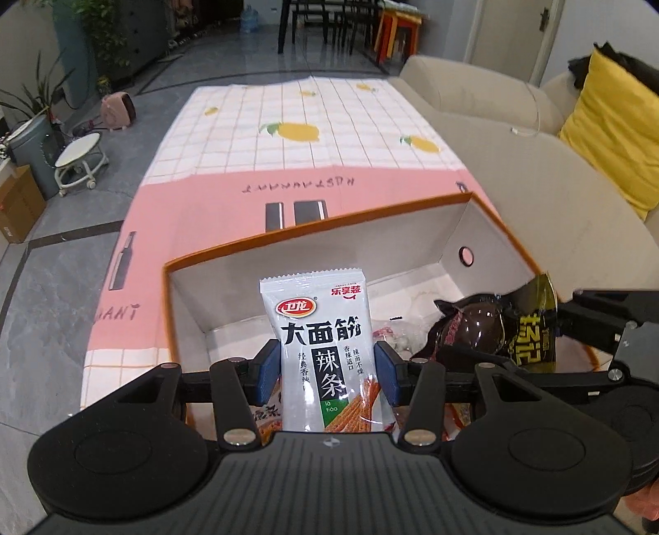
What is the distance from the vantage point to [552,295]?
0.440 feet

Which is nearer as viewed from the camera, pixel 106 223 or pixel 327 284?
pixel 327 284

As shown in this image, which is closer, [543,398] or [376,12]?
[543,398]

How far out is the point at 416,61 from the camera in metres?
0.791

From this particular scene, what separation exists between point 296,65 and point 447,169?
2.331 m

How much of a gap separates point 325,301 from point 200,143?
49.8 cm

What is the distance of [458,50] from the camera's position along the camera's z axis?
175.0 centimetres

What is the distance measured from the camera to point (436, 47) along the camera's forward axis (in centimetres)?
185.0

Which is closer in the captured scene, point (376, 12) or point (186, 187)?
point (186, 187)

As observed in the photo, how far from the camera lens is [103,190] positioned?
1025mm

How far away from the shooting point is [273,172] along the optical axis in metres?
0.456

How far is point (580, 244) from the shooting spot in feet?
1.404

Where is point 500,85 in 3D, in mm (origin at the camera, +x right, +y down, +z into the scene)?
(562, -630, 761)

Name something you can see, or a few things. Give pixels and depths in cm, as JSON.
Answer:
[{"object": "white spicy-strip packet", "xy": [323, 350], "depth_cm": 15.0}, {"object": "orange box", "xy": [289, 238], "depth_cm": 23.3}, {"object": "cloth", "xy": [289, 135], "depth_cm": 53.0}, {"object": "pink tablecloth", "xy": [197, 197], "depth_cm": 41.4}]

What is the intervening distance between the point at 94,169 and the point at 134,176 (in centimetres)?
22.4

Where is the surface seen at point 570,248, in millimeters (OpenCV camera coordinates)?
(423, -47, 421)

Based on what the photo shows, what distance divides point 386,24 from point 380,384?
2730 mm

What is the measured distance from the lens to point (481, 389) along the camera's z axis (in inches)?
2.99
